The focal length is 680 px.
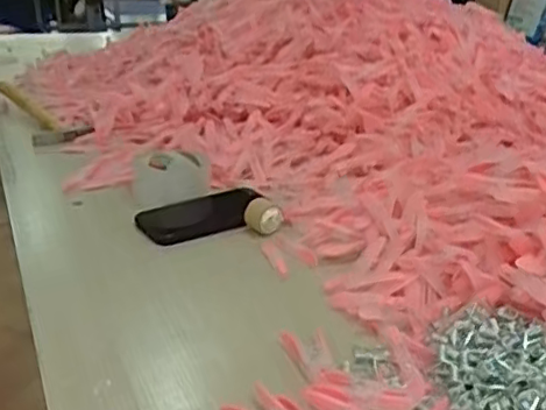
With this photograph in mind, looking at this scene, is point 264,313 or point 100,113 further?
point 100,113

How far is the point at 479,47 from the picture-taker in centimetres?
110.0

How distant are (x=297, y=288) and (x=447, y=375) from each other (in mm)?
181

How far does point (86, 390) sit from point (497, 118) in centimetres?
72.4

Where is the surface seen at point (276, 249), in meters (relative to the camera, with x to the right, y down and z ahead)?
(0.004, 0.046, 0.702)

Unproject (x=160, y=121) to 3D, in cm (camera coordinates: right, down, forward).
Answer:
(-16.8, -12.4, 101.8)

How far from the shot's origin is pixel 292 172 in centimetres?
89.8

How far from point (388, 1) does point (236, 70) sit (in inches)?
12.63

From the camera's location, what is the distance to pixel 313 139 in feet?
3.133

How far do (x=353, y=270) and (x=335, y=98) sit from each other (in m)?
0.425

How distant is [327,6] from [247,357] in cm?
78.6

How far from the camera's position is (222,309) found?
603 millimetres

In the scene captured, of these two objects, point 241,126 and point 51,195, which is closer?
point 51,195

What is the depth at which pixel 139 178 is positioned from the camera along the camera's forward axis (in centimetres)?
85.4

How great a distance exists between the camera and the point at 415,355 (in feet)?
1.733

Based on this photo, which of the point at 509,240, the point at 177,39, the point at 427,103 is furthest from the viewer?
the point at 177,39

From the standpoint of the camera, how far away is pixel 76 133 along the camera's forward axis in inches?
39.35

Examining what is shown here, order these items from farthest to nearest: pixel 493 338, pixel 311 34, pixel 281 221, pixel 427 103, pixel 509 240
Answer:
pixel 311 34
pixel 427 103
pixel 281 221
pixel 509 240
pixel 493 338

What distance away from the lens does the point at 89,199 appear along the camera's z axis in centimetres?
80.1

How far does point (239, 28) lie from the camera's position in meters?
1.170

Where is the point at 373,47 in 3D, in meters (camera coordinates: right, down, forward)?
(0.156, -0.246, 1.048)

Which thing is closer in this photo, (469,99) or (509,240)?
(509,240)

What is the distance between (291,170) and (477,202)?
0.296 m
